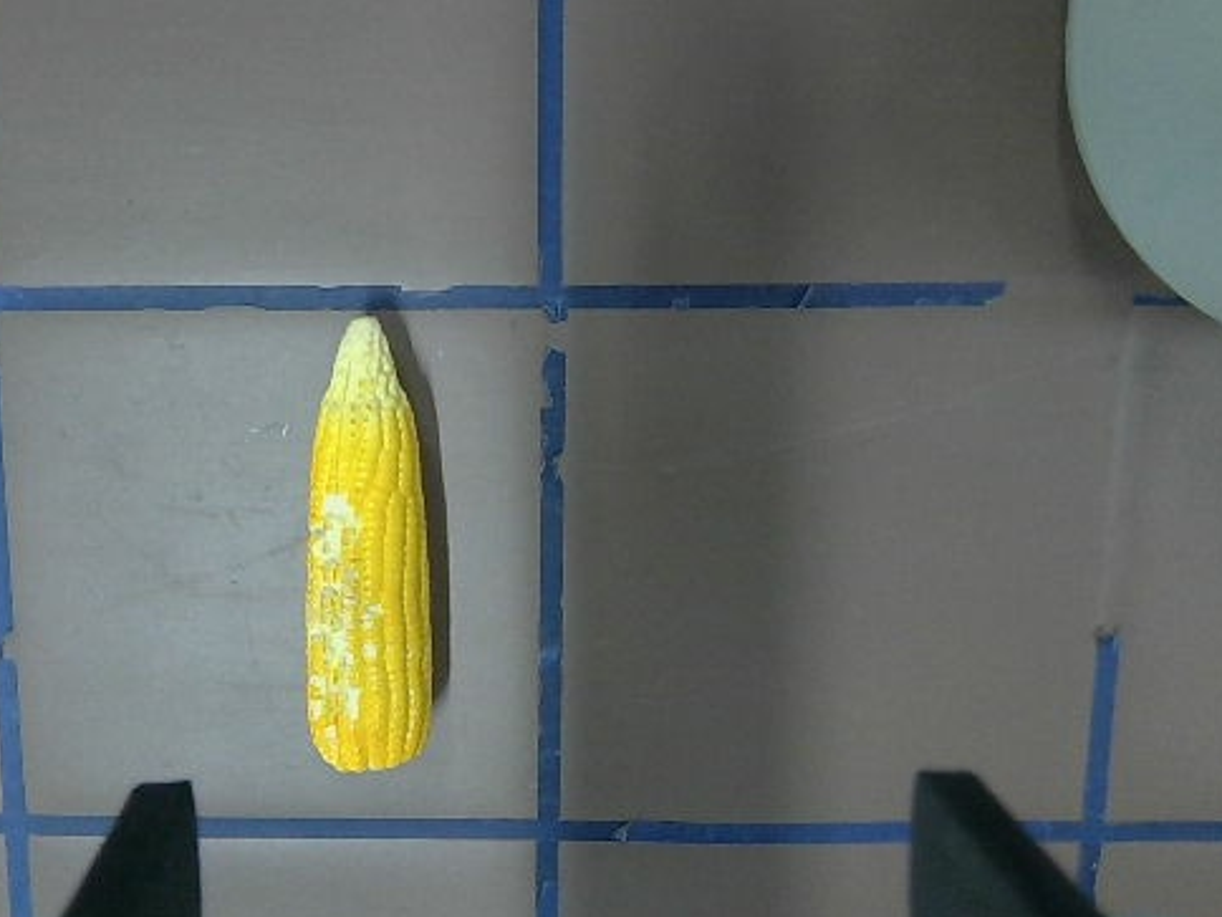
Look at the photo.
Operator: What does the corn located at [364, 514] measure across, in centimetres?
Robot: 4.6 cm
